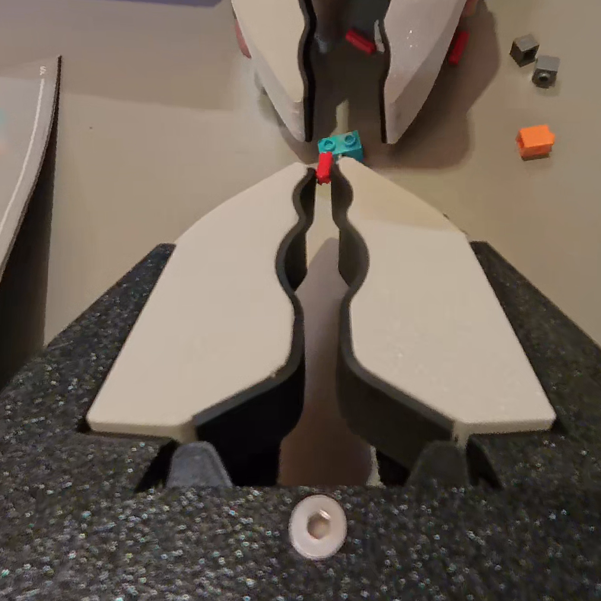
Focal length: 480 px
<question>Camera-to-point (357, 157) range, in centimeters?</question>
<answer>Looks like 17.5cm.</answer>
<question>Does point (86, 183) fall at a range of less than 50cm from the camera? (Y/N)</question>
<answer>Y</answer>
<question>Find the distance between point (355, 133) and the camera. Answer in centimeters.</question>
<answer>Point (355, 133) sits about 17.3cm away.</answer>
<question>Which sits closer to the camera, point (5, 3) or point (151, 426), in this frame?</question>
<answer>Point (151, 426), I think.</answer>
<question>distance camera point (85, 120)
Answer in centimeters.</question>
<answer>Depth: 20.7cm.</answer>
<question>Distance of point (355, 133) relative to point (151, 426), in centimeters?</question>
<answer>It's about 13.7cm.</answer>
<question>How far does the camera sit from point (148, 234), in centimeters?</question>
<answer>The camera is 19.0cm from point (148, 234).</answer>
